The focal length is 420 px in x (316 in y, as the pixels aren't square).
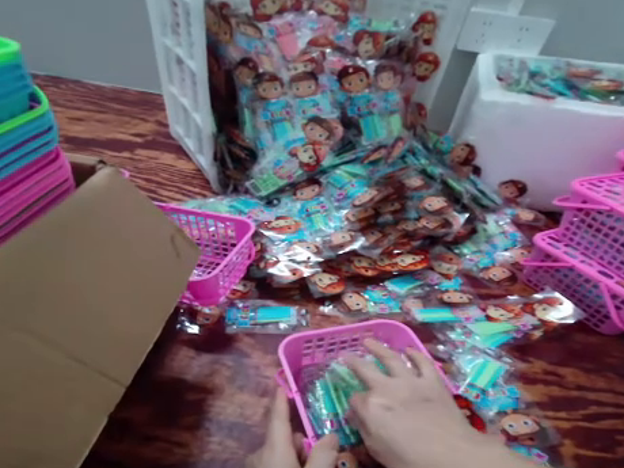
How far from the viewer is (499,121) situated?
74.3 cm

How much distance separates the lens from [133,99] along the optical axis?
118.3 centimetres

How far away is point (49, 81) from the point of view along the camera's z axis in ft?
4.096

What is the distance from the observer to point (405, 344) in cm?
41.1

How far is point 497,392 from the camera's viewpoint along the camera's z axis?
1.458ft

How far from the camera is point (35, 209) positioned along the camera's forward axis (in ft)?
0.978

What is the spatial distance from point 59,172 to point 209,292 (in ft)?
0.763

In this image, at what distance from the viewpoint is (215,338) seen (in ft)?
1.621

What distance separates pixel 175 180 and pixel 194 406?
1.919ft

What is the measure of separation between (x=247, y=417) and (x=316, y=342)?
0.130 meters

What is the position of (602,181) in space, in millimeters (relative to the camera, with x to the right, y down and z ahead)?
(375, -84, 572)

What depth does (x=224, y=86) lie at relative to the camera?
688 mm

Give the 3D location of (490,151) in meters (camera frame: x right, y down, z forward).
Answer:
(0.313, -0.184, 0.788)

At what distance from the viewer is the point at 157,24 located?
0.792 meters

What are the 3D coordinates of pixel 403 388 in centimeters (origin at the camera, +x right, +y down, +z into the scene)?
(7.1, 15.9, 30.3)

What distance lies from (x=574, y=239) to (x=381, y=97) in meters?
0.387
